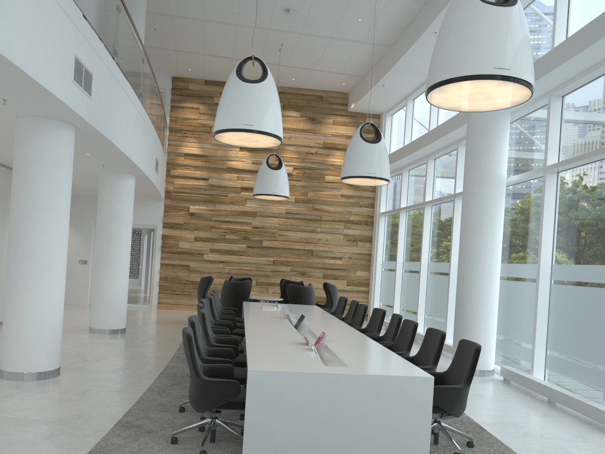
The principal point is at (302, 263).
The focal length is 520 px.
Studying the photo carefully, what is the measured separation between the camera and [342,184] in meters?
15.5

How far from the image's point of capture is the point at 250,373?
13.3 ft

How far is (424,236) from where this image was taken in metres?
12.2

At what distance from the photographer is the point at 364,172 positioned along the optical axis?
29.0 ft

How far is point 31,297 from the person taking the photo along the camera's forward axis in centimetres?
613

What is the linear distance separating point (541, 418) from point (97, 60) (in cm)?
677

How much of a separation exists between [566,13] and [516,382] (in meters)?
5.34

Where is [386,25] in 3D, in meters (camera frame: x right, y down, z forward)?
(1.78, -5.01, 11.05)

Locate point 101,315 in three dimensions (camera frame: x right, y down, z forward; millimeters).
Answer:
(-3800, 994, 9897)

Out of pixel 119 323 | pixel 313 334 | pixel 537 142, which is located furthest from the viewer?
pixel 119 323

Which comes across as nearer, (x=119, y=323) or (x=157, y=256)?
(x=119, y=323)

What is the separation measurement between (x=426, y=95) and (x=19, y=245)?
190 inches

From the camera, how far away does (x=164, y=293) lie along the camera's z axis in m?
15.1

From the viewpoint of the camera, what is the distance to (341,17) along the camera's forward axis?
10.8 metres

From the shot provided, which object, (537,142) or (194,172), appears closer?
(537,142)

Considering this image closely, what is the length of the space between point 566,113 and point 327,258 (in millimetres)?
8858

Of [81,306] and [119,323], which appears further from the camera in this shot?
[81,306]

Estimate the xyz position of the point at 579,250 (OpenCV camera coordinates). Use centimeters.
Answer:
(364, -16, 687)

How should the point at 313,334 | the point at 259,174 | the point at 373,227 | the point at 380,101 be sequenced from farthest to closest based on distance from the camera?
the point at 373,227 > the point at 380,101 > the point at 259,174 > the point at 313,334

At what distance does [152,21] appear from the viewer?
1158 centimetres

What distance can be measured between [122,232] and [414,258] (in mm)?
6960

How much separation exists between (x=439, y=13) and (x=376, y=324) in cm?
568

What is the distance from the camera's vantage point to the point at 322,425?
4117 millimetres
